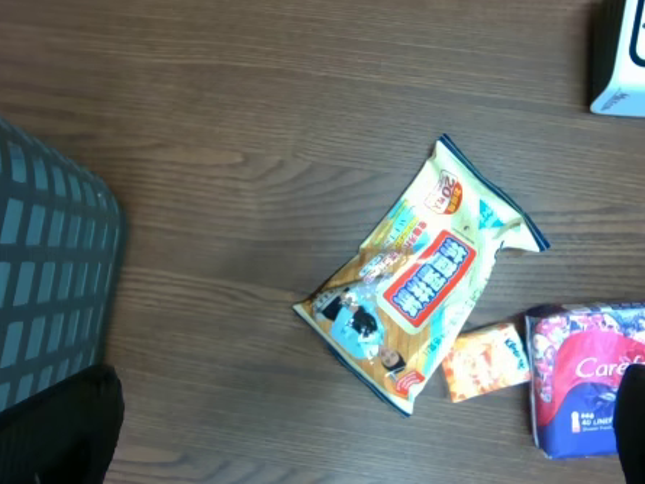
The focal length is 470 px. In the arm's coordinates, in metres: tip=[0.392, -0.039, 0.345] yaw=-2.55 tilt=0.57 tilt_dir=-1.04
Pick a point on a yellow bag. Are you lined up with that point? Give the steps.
Yellow bag: pixel (389, 310)
Spot straight below the gripper: (344, 304)
Error right in the image: about 0.039 m
Error up in the image: about -0.005 m
Image right, in the arm's axes = (cos(yaw), sin(yaw)) = (cos(-2.55), sin(-2.55)) = (-0.830, -0.558)
Image up, in the arm's axes = (-sin(yaw), cos(yaw)) = (0.558, -0.830)
Move = error right * image right + error up * image up = 0.039 * (-0.830, -0.558) + (-0.005) * (0.558, -0.830) = (-0.035, -0.018) m
Target = tip + move = (0.392, -0.039) + (-0.035, -0.018) = (0.357, -0.057) m
Length of the move = sqrt((-0.035)^2 + (-0.018)^2) = 0.039 m
Lined up (within 0.02 m)? 0.039 >= 0.02, so no
